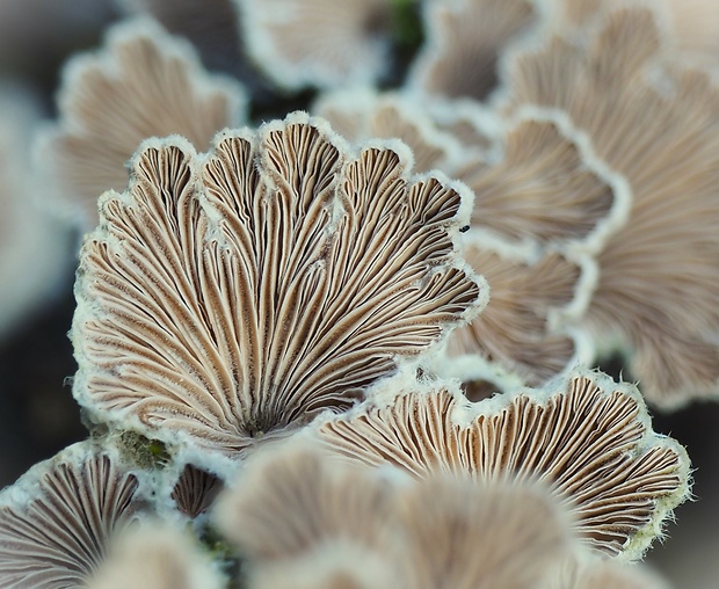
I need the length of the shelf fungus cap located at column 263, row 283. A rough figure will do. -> 24 mm
